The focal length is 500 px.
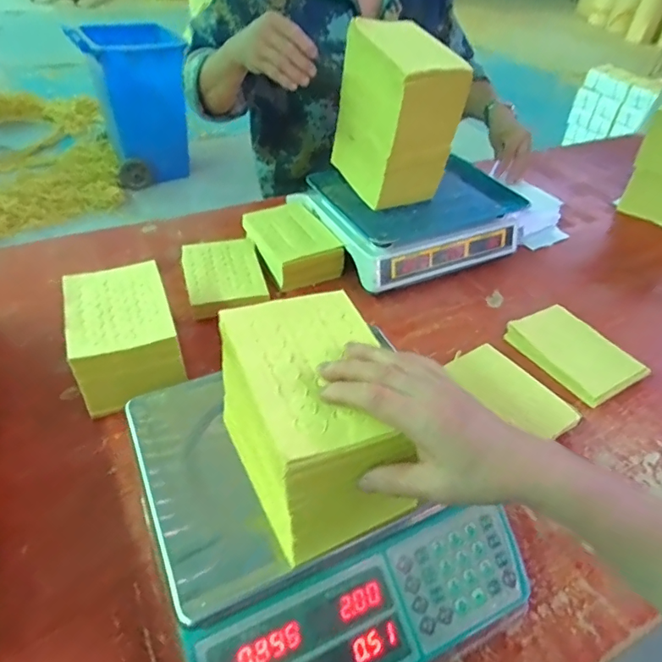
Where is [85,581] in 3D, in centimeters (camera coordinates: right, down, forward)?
(-23.2, 23.6, 46.8)

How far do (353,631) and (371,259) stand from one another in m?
0.50

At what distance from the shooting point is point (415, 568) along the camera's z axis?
16.92 inches

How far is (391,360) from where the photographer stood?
38.7cm

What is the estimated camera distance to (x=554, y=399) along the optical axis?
2.115 ft

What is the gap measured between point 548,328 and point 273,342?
0.47 m

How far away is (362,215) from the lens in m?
0.79

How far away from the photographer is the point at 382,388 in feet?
1.18

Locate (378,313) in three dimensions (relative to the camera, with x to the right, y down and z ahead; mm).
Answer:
(73, -27, 757)

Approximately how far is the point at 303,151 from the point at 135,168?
77.20 inches

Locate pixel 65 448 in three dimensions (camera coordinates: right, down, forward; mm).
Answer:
(-301, 133, 562)

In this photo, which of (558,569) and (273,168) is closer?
(558,569)

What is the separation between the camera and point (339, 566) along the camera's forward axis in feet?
1.35

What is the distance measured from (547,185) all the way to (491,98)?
29.3 cm

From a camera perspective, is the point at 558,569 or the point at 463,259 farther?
the point at 463,259

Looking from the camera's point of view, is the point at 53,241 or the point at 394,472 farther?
the point at 53,241

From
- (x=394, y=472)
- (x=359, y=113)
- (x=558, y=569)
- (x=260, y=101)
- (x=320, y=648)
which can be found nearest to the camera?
(x=394, y=472)

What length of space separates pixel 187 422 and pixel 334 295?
0.21 metres

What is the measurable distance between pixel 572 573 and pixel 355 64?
0.71 meters

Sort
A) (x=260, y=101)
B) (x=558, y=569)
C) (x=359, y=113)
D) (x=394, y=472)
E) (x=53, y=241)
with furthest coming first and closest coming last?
(x=260, y=101) → (x=53, y=241) → (x=359, y=113) → (x=558, y=569) → (x=394, y=472)

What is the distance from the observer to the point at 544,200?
943mm

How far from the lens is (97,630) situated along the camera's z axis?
439mm

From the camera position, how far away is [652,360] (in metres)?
0.73
